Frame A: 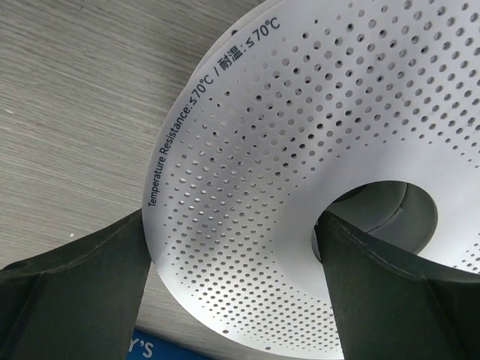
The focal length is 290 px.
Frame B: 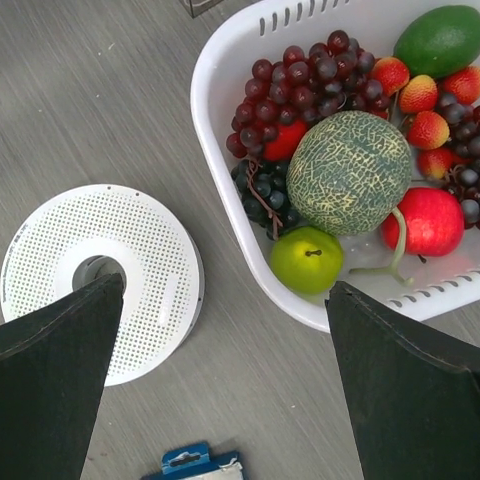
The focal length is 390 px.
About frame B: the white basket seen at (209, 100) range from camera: 32.9 centimetres
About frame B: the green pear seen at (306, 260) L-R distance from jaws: 7.1 centimetres to the right
